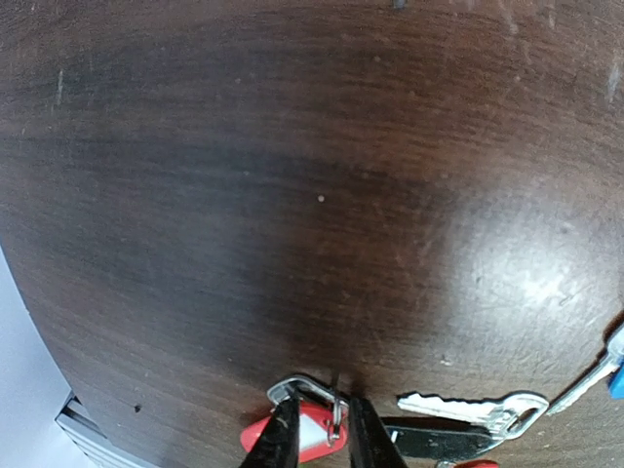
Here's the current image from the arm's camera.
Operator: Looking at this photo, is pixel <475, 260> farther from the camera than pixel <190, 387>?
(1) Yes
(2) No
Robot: 2
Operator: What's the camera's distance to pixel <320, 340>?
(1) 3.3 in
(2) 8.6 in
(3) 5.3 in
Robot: 1
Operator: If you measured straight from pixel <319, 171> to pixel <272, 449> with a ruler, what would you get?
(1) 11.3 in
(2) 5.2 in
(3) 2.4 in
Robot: 3
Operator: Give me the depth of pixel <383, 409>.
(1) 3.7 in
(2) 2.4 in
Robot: 1
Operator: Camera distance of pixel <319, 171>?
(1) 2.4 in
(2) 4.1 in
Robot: 1
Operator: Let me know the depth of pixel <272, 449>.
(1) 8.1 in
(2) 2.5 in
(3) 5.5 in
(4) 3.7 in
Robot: 2
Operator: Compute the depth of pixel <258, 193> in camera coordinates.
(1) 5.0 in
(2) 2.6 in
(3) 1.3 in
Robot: 2
